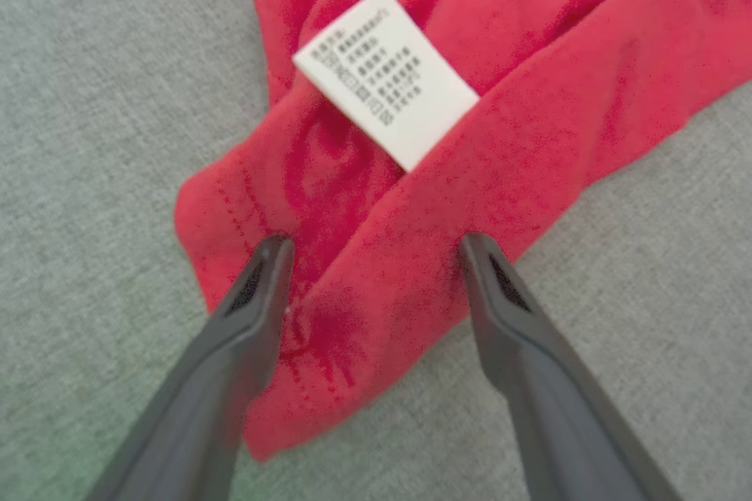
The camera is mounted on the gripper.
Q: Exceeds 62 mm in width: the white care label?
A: No
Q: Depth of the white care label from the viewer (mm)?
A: 96 mm
